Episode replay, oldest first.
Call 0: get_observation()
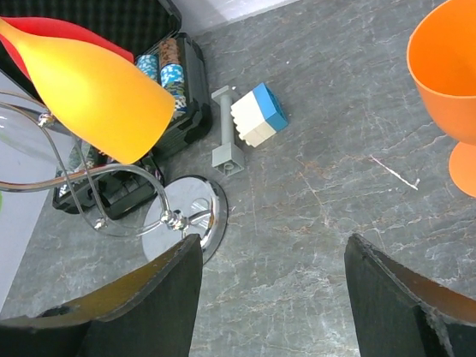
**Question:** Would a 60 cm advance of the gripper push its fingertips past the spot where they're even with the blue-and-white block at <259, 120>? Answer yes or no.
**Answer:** Yes.

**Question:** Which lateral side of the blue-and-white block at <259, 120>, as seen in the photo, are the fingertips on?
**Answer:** Right.

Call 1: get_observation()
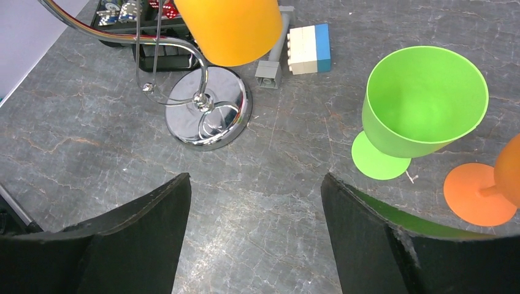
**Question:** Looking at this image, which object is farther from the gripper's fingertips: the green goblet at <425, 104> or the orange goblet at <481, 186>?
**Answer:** The orange goblet.

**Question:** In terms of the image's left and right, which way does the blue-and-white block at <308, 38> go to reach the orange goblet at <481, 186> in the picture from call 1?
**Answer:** Right.

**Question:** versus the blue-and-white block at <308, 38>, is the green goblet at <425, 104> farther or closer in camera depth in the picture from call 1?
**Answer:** Closer.

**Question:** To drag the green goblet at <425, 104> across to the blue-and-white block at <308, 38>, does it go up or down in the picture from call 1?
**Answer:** Up.

